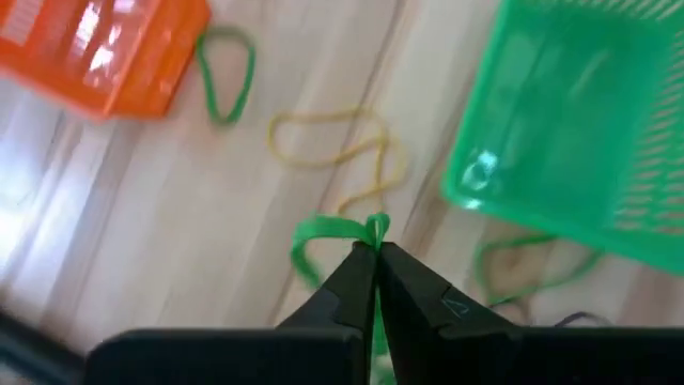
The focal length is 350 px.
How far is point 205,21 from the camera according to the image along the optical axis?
0.787ft

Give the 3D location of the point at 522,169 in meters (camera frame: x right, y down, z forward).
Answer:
(0.107, -0.016, 0.208)

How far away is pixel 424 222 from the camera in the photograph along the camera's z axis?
8.50 inches

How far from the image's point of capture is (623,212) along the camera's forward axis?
7.55 inches

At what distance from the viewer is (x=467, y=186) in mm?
211

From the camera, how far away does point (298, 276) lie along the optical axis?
227mm

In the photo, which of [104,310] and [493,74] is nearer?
[493,74]

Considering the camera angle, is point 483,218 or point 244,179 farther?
point 244,179

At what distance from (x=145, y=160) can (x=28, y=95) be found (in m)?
0.11

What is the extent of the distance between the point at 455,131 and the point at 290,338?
203 mm

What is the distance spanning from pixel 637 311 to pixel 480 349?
0.22 metres

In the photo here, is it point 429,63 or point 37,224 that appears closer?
point 429,63

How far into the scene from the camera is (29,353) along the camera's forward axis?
0.24m

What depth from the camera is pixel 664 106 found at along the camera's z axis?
0.18 metres

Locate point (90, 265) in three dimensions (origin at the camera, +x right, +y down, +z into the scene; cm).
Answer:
(-18.6, 5.1, 25.0)

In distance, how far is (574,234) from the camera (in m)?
0.15

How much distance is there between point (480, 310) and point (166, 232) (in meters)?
0.23
